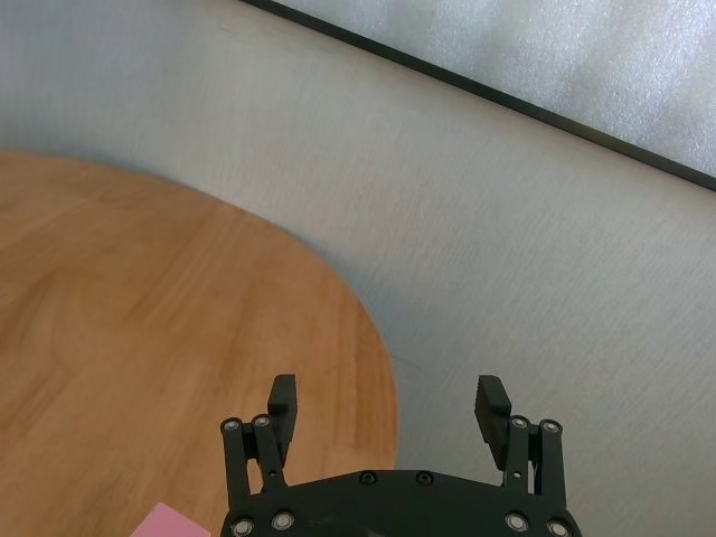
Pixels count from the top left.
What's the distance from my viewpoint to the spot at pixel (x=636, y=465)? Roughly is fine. 59 cm
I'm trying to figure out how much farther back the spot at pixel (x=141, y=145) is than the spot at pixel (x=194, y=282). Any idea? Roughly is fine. 18 cm
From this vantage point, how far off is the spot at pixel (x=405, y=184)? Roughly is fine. 53 cm
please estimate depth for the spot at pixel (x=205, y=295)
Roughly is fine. 41 cm
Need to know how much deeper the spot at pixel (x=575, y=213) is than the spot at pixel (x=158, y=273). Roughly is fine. 7 cm
